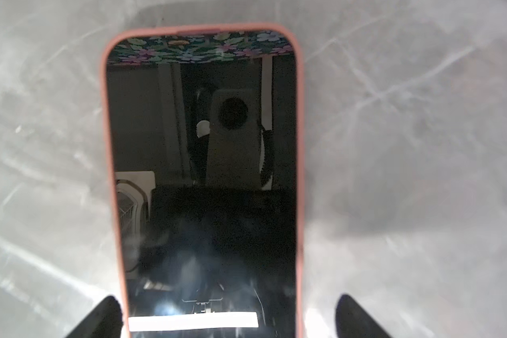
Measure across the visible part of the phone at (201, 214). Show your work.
Physical size ~ 7.9 cm
Edges: (112, 215), (303, 214)
Size in the image = sqrt((303 - 112)**2 + (215 - 214)**2) = 191 px
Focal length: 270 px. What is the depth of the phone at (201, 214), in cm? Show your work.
Distance = focal length * physical size / size in the image = 270 * 7.9 / 191 = 11.2 cm
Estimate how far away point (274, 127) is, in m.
0.11
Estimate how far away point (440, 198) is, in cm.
11.4
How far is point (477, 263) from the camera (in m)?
0.12
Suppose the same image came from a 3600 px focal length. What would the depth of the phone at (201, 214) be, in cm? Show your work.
Distance = focal length * physical size / size in the image = 3600 * 7.9 / 191 = 148.9 cm
